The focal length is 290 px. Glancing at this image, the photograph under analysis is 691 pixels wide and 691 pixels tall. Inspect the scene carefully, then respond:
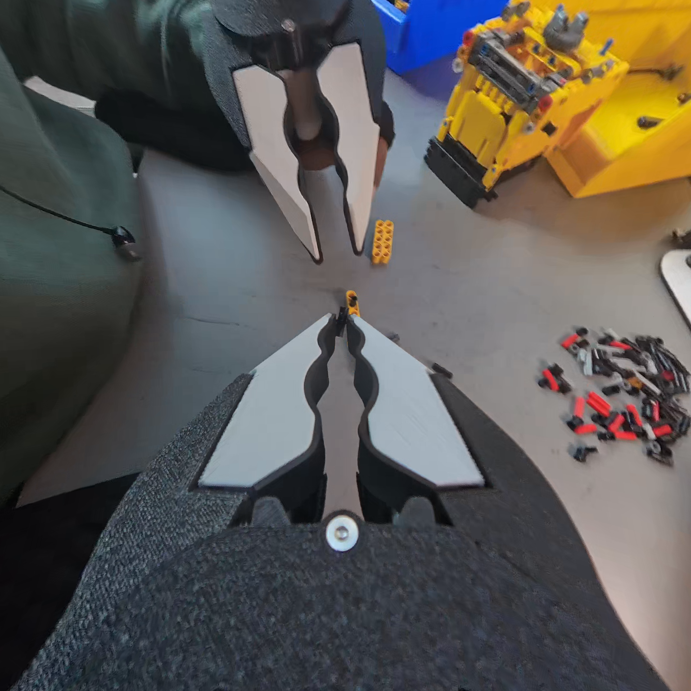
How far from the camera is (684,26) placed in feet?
1.189

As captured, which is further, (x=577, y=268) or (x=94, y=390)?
(x=577, y=268)

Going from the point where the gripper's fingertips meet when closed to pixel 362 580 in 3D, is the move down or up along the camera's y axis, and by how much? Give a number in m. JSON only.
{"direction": "down", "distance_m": 0.052}

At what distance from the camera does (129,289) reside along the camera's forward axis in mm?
194

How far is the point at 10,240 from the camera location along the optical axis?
0.141 m

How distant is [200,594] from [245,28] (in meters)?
0.223

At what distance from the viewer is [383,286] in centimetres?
24.1

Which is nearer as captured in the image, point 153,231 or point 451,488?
point 451,488

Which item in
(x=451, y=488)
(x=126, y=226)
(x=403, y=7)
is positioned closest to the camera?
(x=451, y=488)

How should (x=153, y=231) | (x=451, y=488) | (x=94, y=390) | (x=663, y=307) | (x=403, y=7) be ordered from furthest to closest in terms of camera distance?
(x=403, y=7) → (x=663, y=307) → (x=153, y=231) → (x=94, y=390) → (x=451, y=488)

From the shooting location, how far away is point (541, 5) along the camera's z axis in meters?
0.299

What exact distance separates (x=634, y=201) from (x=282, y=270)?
37.8cm

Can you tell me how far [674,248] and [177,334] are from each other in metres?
0.466

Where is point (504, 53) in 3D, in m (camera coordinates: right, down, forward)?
(0.112, -0.205, 0.204)

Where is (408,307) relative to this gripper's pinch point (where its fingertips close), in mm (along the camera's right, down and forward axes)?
(51, -16, 83)

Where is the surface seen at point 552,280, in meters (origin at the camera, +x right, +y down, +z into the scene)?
(0.186, -0.059, 0.261)

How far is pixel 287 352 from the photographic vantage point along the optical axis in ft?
0.346

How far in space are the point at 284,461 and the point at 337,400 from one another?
0.448 feet

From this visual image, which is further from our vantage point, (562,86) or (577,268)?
(577,268)

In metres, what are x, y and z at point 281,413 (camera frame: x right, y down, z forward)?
(-0.018, 0.019, 0.080)

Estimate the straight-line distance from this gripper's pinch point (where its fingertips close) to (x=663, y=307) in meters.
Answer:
0.309

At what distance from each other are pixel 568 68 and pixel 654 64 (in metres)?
0.376

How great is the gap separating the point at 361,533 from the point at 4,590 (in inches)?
7.81

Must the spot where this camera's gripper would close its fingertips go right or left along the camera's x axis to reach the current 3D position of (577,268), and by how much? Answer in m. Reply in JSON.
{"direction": "right", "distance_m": 0.214}

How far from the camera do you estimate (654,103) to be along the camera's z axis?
36.2 cm

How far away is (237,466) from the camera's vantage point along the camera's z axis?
0.219 feet

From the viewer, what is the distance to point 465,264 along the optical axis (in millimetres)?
257
